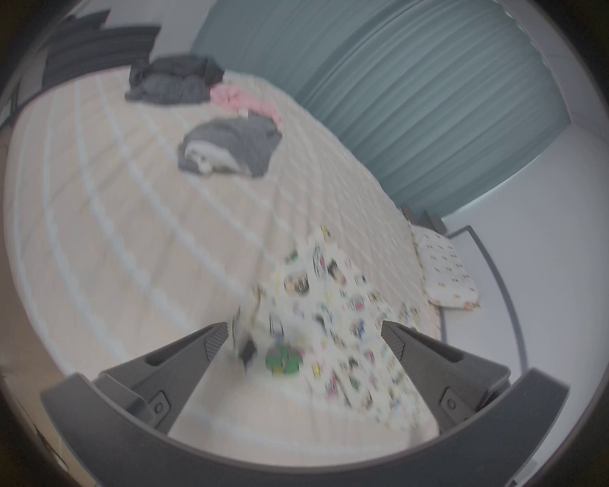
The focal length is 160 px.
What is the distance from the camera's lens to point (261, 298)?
0.218m

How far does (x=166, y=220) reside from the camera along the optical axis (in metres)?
0.182

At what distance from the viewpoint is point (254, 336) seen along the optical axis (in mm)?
172

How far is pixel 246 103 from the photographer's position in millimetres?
408

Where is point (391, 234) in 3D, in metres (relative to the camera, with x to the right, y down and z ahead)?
(0.419, -0.042, 0.729)

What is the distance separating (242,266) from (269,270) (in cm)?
4.2

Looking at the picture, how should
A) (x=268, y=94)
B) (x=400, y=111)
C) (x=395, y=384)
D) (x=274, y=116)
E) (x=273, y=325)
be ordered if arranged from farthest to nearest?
(x=400, y=111) → (x=268, y=94) → (x=274, y=116) → (x=395, y=384) → (x=273, y=325)

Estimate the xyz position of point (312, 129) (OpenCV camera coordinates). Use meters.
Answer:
(0.048, -0.632, 0.796)

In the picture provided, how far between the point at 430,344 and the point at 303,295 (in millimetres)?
215

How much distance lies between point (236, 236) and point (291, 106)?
102.0cm

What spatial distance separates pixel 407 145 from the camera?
43.96 inches

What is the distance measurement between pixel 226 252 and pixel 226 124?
0.742 feet

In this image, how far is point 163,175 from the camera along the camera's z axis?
7.92 inches

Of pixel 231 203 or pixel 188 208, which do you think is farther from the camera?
pixel 231 203

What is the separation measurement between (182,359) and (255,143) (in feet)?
1.136

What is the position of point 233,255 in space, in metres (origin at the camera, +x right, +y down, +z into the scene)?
(-0.100, 0.017, 0.225)

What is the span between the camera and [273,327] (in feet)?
0.645

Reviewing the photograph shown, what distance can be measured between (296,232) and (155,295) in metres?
0.252

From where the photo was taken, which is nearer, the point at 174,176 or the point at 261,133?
the point at 174,176

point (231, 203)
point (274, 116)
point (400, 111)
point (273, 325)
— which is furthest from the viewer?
point (400, 111)

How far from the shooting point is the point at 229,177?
28.8 centimetres

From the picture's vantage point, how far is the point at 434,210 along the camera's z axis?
1.395 metres

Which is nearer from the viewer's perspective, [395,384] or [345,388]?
[345,388]
